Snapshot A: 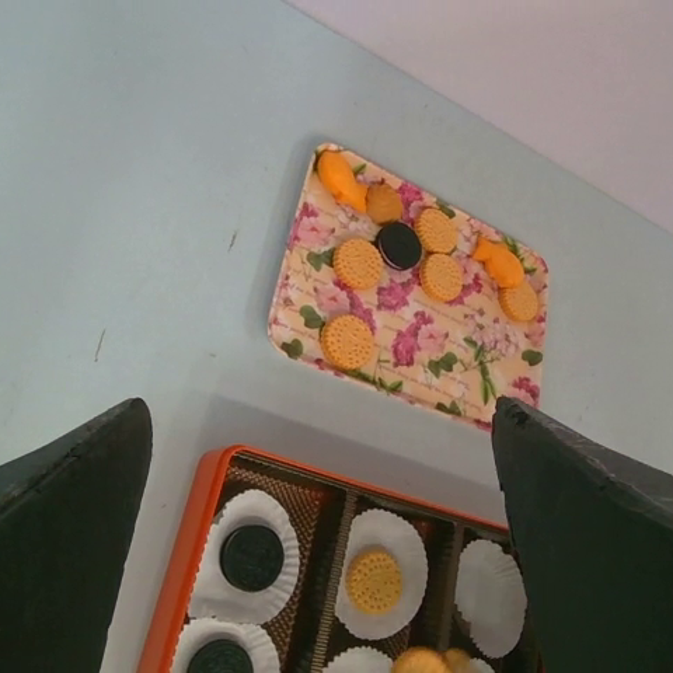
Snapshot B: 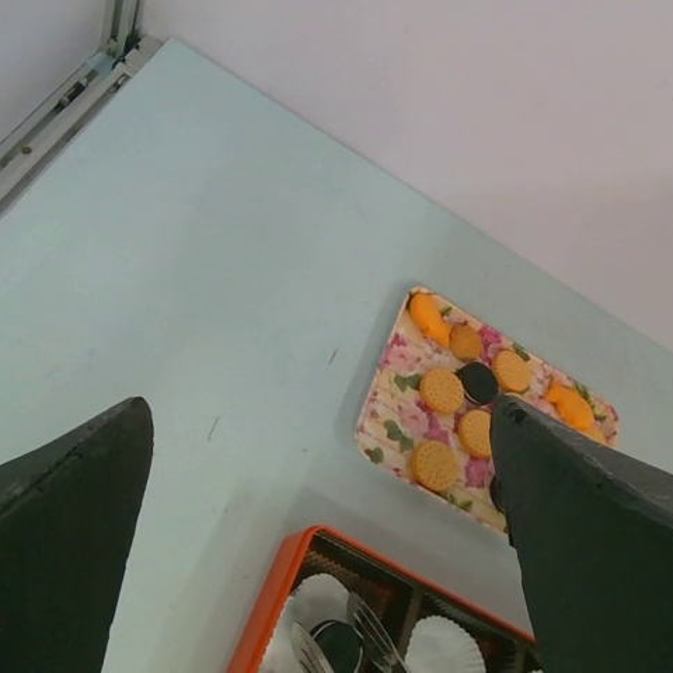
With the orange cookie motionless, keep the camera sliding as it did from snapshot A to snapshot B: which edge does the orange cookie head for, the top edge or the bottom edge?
the top edge
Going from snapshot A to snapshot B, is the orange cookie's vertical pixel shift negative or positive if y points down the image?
negative
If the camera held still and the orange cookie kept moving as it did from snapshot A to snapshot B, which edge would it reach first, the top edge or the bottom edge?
the top edge
